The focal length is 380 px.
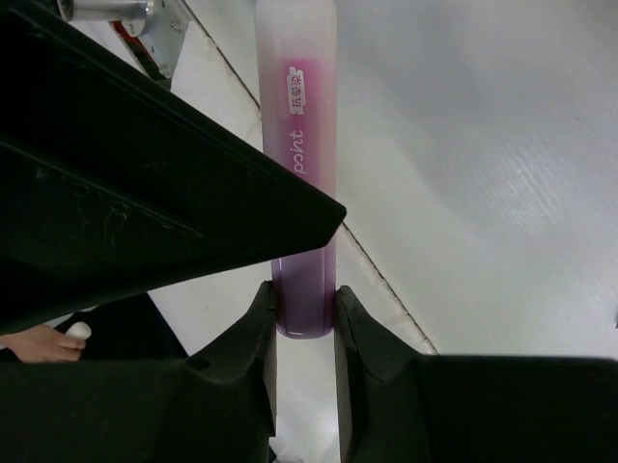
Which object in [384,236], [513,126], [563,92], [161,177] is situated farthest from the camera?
[384,236]

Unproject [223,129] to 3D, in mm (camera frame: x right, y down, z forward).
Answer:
(-21, -24, 86)

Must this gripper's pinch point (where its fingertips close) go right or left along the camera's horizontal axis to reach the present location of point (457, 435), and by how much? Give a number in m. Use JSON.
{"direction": "right", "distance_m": 0.017}

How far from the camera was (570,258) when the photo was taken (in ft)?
0.805

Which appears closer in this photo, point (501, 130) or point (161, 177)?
point (161, 177)

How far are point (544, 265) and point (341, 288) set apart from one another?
0.192 m

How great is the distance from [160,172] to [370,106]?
0.241 metres

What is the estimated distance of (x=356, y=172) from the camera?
33.1cm

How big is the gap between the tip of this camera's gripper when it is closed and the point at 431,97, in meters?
0.183

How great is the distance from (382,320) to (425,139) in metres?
0.186

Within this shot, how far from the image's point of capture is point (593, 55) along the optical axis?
19.7 centimetres

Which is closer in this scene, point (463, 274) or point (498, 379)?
point (498, 379)

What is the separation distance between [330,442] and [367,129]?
1.552 feet

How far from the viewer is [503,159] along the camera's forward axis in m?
0.248

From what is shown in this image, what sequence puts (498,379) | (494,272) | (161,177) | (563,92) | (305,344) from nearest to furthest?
1. (498,379)
2. (161,177)
3. (563,92)
4. (494,272)
5. (305,344)

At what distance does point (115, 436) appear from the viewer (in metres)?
0.031

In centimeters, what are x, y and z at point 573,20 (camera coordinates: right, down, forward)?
(13.5, -11.3, 19.7)

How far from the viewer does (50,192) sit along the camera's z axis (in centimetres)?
8.1

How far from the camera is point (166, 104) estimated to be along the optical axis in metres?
0.079

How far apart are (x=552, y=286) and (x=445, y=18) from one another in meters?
0.192

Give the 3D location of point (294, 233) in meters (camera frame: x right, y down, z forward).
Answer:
(-0.005, -0.001, 0.095)

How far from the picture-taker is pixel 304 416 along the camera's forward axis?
1.924ft

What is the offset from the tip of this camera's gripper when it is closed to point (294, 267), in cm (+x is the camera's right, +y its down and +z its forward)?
(-0.5, -1.1, -2.0)

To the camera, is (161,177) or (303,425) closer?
(161,177)

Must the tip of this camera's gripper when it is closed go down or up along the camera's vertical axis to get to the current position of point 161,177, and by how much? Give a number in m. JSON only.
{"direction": "up", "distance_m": 0.035}

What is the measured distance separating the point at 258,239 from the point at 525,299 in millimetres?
253

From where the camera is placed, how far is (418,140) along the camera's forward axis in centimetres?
28.1
